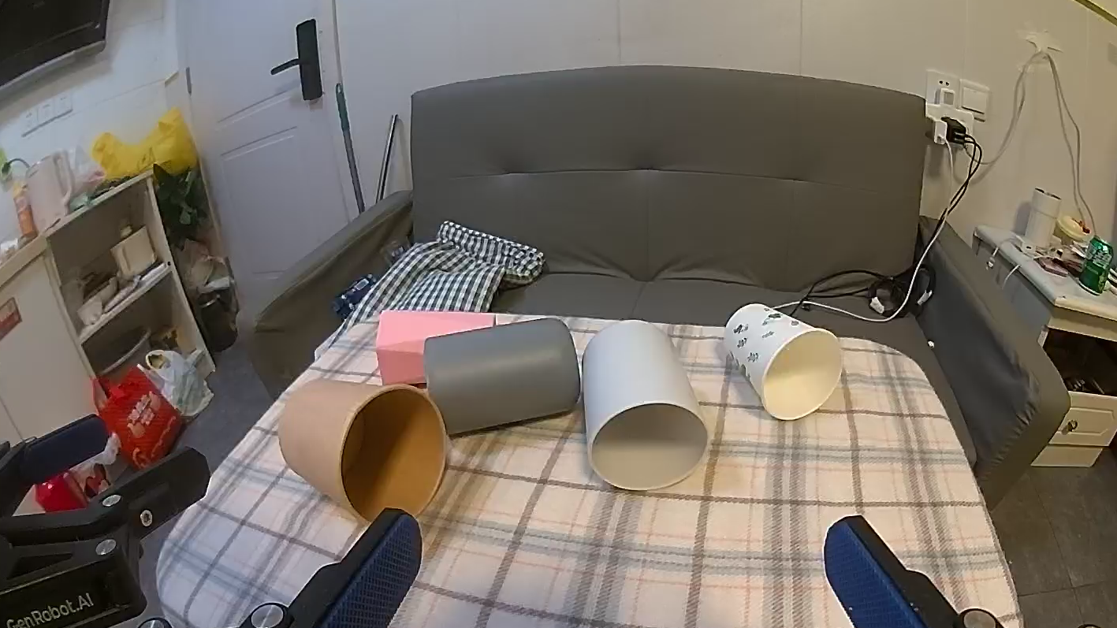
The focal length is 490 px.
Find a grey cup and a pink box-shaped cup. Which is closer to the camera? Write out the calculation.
Grey cup: pixel (504, 374), depth ≈ 31.3 cm
Pink box-shaped cup: pixel (400, 347), depth ≈ 34.6 cm
Compare the depths: 31.3 < 34.6
Closer: grey cup
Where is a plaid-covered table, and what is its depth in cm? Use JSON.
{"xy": [625, 595], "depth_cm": 23.6}
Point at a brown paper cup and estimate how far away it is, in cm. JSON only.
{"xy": [365, 444], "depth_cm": 31.7}
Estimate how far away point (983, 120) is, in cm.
77.9
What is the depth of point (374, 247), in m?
0.989
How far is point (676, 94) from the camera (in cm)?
83.8
